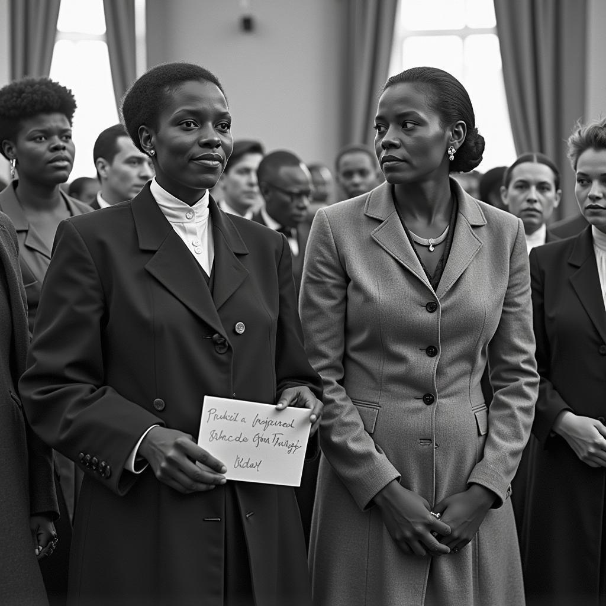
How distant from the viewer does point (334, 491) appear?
2348 mm

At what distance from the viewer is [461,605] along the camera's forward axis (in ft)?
7.38

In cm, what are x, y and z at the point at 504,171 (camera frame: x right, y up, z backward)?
(107, 70, -480)

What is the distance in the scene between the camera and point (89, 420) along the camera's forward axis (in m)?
1.85

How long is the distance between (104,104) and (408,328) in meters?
8.08

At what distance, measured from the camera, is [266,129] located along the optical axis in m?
9.54

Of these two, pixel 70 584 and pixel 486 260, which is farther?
pixel 486 260

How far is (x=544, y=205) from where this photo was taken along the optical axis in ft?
13.5

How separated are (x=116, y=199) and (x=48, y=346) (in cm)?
212

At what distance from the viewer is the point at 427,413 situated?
7.44 feet

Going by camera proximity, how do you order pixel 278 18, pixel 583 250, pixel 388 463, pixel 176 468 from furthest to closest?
pixel 278 18
pixel 583 250
pixel 388 463
pixel 176 468

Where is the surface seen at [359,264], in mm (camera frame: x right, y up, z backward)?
(145, 100, -2320)

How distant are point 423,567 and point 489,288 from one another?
73 cm

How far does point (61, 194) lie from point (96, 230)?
1.53 metres

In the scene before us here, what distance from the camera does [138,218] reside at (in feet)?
6.75

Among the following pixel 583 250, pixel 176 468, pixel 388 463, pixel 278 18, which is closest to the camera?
pixel 176 468

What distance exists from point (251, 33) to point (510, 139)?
2954 mm

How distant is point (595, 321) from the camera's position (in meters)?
2.73

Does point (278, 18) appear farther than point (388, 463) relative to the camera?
Yes

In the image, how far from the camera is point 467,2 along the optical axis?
9.59 metres

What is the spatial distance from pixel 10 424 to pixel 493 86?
27.4 ft

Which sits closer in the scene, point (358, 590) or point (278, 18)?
point (358, 590)

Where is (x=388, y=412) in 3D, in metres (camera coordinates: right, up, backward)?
(0.22, -0.28, -2.28)
